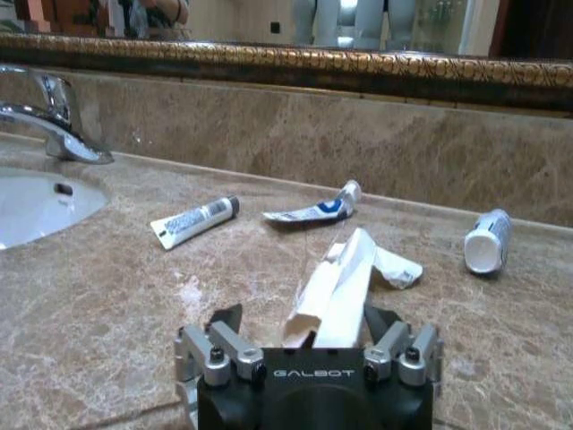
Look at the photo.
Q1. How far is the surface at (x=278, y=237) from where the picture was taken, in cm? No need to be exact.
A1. 36 cm

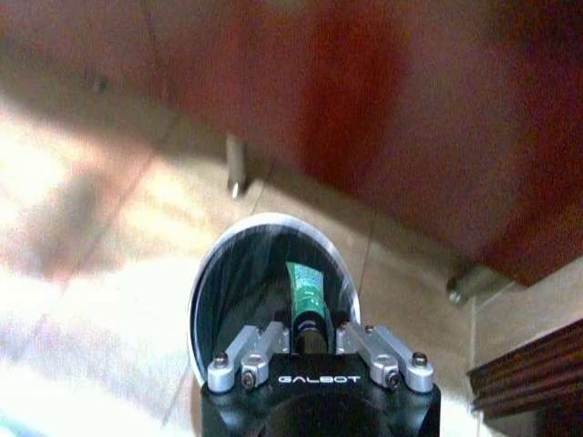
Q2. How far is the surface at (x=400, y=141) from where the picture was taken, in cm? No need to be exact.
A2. 48 cm

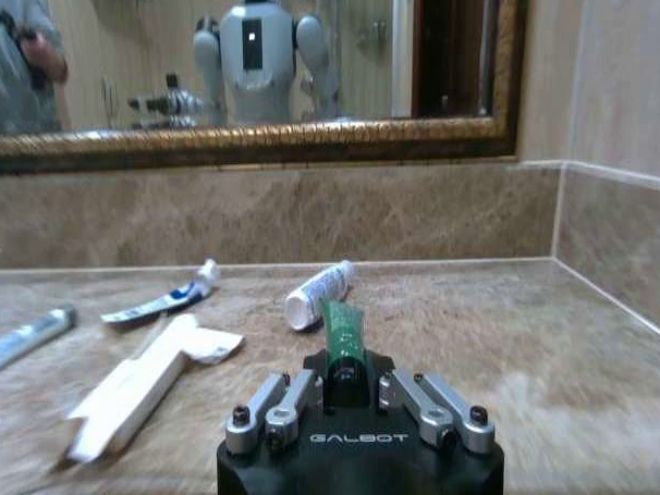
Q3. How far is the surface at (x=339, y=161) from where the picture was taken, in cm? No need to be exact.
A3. 58 cm

